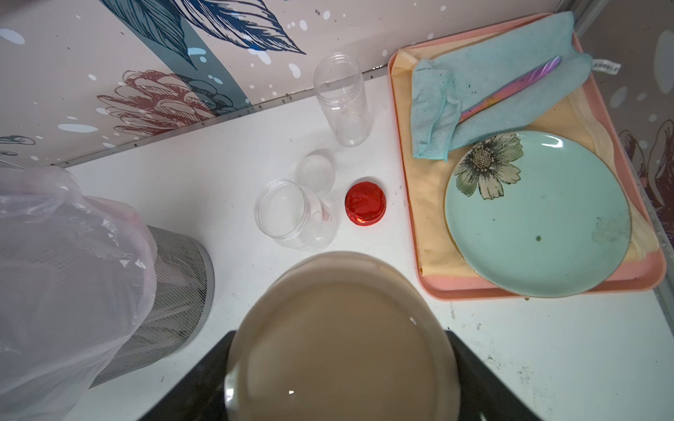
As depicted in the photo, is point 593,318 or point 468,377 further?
point 593,318

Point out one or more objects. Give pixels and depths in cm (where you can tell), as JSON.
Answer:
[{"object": "round beige lid", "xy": [342, 339]}, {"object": "pink plastic tray", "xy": [474, 291], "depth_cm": 30.6}]

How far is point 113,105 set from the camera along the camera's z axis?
45.7 cm

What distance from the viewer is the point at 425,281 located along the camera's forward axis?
0.321 metres

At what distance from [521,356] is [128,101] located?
0.741 meters

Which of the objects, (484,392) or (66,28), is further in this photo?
(66,28)

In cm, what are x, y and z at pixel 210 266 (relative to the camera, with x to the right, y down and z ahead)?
(-21.5, 9.1, 39.8)

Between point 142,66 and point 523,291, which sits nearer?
point 523,291

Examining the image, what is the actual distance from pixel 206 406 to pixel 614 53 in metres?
0.584

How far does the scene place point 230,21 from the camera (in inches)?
13.91

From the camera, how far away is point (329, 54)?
419 millimetres

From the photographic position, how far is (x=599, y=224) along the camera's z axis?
11.08 inches

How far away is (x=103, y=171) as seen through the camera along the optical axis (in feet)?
1.702

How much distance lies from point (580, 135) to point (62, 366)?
589 mm

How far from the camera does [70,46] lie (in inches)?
14.03

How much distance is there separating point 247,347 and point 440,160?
1.115 feet

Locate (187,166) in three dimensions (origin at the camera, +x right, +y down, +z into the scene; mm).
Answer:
(-300, -77, 469)

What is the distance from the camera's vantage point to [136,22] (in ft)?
1.111
